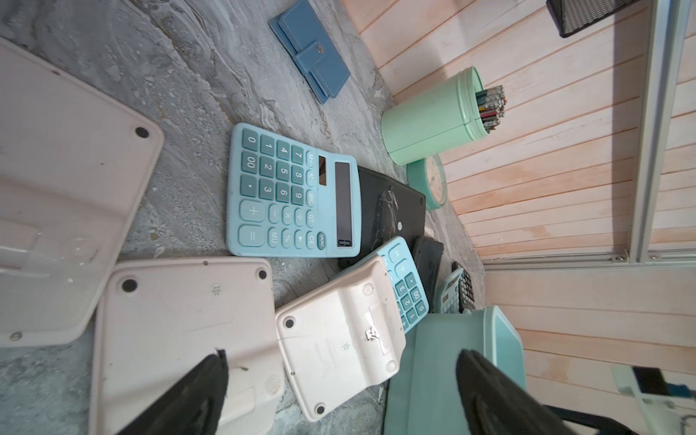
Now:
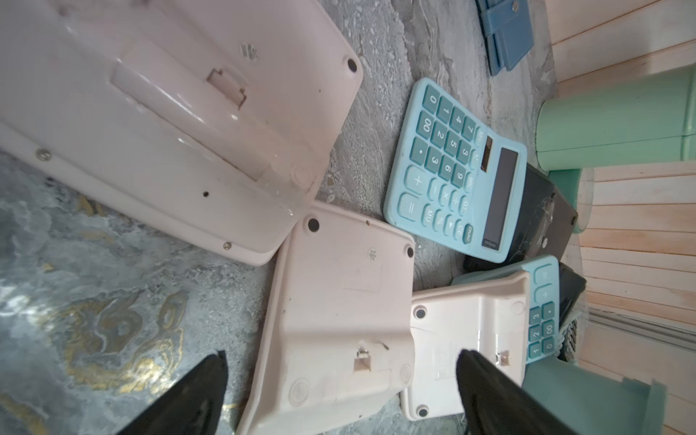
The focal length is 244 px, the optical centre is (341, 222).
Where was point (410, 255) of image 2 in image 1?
[263, 276]
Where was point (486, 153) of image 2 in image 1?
[321, 170]
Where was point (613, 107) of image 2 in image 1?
[422, 111]
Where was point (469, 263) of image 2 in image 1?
[341, 262]
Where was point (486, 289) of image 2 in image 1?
[342, 282]
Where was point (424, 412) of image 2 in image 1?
[321, 409]
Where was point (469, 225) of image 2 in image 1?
[320, 233]
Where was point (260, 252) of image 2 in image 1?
[66, 329]
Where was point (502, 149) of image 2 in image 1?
[336, 163]
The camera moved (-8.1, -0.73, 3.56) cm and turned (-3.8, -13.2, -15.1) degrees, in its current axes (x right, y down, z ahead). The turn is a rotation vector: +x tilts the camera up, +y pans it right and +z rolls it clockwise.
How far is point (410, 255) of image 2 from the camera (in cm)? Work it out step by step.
Match in image 1: (263, 276)
Lens distortion: small
Without the rotation = (263, 276) rotated by (3.8, 13.2, 15.1) degrees = (313, 243)
Disparity in x = 313 - 410 = -97 px
Pixels from centre = 313 - 341 = -28 px
Depth = (focal length * move right - pixels from centre * move ahead) / disparity = (244 * (-8.1) - (-28) * 3.56) / (-97) = (-1976.4 - (-99.68)) / (-97) = -1876.72 / (-97) = 19.3 cm
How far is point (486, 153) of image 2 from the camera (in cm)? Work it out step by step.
Match in image 1: (321, 170)
Lens distortion: small
Without the rotation = (321, 170) rotated by (3.8, 13.2, 15.1) degrees = (394, 156)
Disparity in x = 394 - 486 = -92 px
Pixels from centre = 394 - 341 = 53 px
Depth = (focal length * move right - pixels from centre * move ahead) / disparity = (244 * (-8.1) - 53 * 3.56) / (-92) = (-1976.4 - 188.68) / (-92) = -2165.08 / (-92) = 23.5 cm
